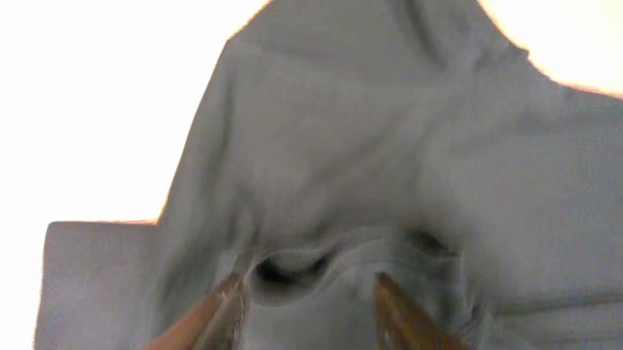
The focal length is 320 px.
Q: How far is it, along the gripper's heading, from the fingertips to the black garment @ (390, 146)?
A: 12.5 cm
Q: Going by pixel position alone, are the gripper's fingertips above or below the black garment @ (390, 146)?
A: below
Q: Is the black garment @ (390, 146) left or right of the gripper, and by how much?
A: 5.2 cm to the right
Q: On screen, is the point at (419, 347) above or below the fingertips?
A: below
